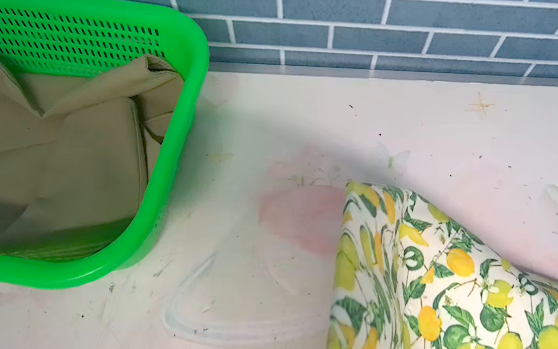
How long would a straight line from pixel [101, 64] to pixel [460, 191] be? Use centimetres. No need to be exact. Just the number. 42
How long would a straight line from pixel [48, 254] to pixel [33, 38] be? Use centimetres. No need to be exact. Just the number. 23
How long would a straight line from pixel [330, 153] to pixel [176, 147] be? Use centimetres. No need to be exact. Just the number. 17
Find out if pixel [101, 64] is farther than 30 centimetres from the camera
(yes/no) yes
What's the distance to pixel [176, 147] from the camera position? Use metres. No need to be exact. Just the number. 0.32
